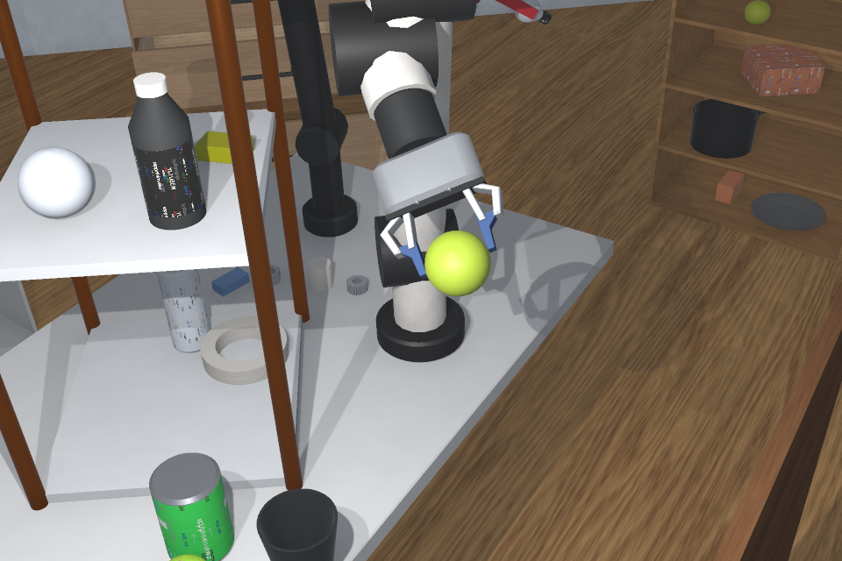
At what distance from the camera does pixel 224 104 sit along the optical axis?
2.804 feet

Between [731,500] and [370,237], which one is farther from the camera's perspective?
[731,500]

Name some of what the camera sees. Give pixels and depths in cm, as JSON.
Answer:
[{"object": "ball", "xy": [54, 181], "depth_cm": 97.3}, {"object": "can", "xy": [192, 507], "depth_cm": 100.0}]

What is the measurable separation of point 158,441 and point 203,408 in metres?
0.073

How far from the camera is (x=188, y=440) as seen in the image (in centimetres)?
119.8

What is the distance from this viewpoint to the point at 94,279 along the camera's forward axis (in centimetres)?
256.6

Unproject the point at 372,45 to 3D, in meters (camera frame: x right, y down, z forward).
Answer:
(-0.048, -0.232, 0.962)

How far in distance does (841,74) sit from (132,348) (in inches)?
80.36

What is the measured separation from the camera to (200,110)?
2523 mm

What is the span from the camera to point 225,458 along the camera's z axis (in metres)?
1.171

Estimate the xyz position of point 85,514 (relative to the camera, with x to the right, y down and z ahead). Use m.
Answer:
(-0.388, 0.271, 1.126)

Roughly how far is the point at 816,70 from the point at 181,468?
6.621ft

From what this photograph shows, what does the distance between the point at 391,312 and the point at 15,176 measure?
517mm

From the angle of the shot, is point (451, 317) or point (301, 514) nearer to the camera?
point (301, 514)

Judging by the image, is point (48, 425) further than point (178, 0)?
No

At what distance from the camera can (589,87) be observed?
341.3 centimetres

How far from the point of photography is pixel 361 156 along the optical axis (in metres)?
2.314

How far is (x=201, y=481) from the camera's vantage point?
101.5cm
